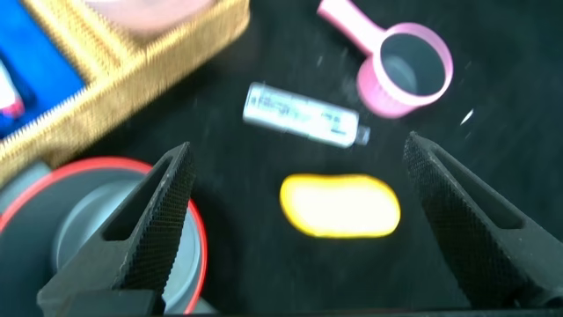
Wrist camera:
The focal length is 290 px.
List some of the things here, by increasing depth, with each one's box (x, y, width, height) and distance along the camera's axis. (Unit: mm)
1. woven basket: [0, 0, 250, 187]; 228 mm
2. yellow oval object: [280, 174, 120, 64]; 260 mm
3. pink measuring scoop: [318, 0, 135, 118]; 353 mm

